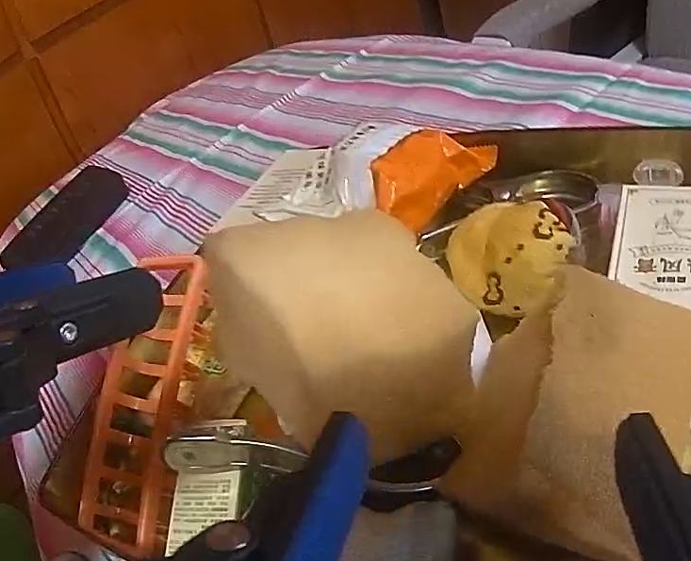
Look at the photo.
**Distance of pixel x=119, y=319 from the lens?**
~0.156 meters.

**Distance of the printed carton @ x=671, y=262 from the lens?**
~0.195 meters.

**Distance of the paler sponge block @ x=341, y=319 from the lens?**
~0.173 meters.

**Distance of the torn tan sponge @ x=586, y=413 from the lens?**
~0.131 meters.

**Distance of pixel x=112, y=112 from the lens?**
~0.827 meters.

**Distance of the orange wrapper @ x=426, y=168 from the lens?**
~0.282 meters.

